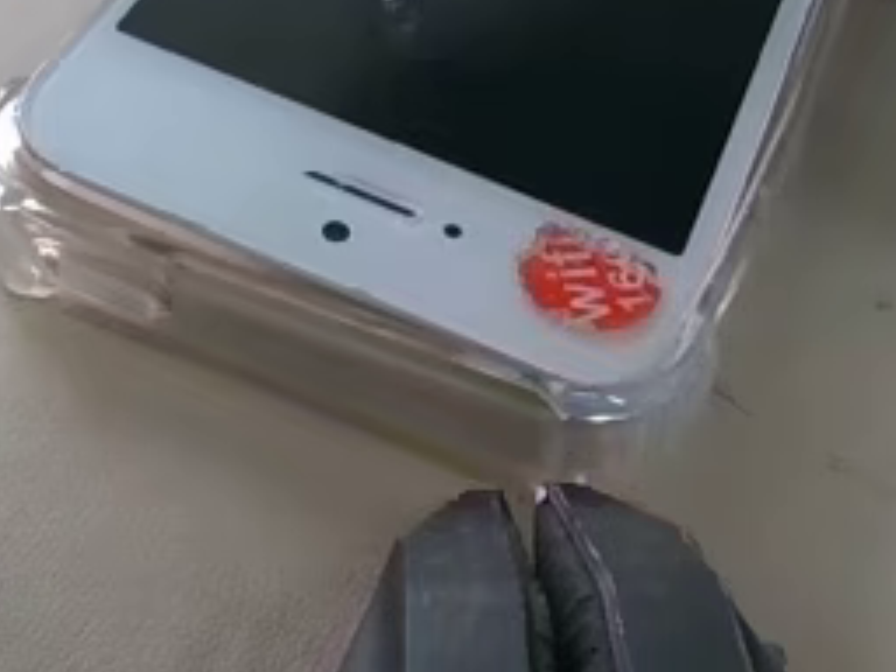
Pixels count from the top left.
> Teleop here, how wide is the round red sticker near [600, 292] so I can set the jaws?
11 millimetres
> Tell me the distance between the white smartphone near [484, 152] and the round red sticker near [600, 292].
16 millimetres
